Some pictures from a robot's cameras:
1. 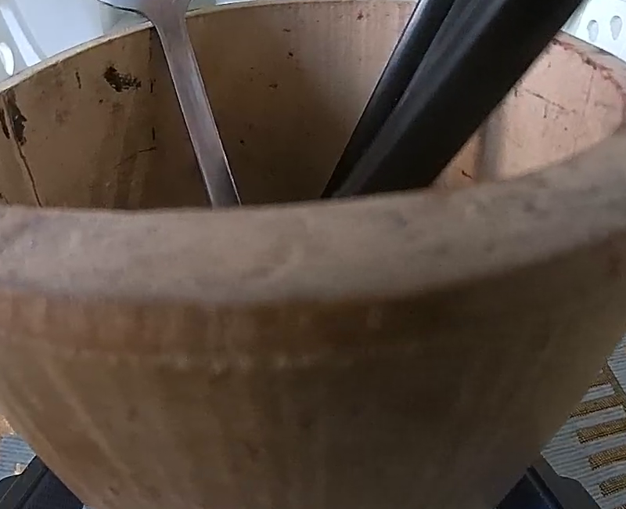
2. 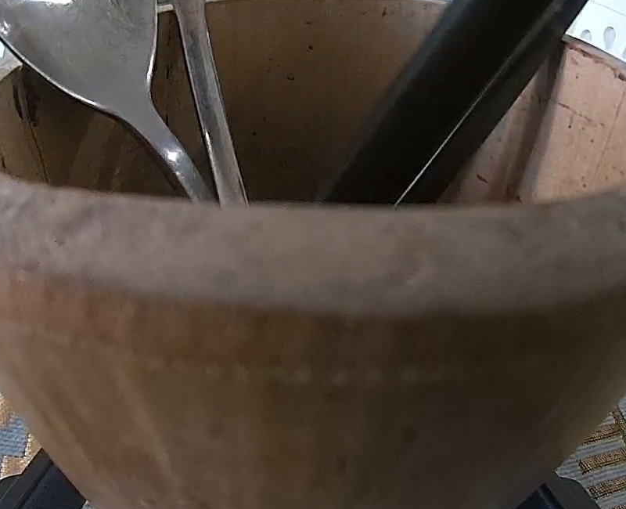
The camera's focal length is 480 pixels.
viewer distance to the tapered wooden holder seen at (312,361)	30 millimeters
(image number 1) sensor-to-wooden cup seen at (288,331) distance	30 millimeters
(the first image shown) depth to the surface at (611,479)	127 millimeters
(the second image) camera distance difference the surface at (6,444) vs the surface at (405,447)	88 millimeters
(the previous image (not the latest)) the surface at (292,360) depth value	31 millimeters
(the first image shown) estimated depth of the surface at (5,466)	124 millimeters
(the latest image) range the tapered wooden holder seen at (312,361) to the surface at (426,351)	7 millimeters
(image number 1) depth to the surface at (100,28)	689 millimeters
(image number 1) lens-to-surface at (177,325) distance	30 millimeters
